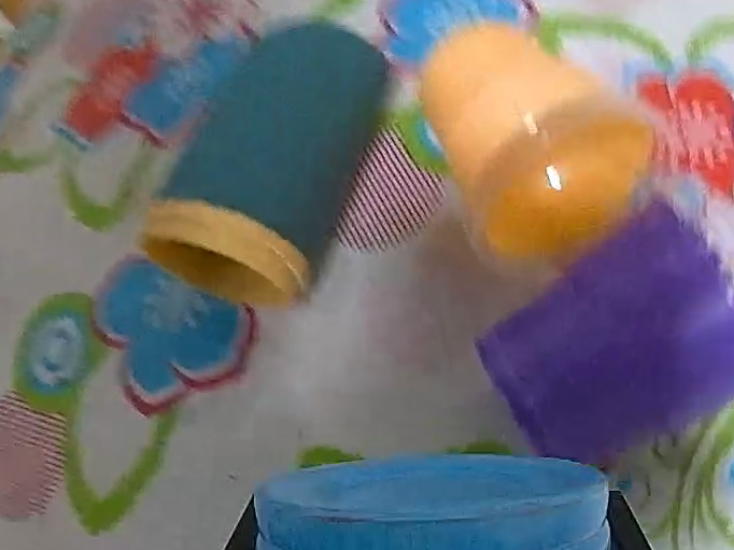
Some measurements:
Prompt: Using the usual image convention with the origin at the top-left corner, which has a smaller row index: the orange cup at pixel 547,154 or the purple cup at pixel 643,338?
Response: the orange cup

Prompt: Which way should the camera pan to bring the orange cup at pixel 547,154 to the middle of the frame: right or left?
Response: right

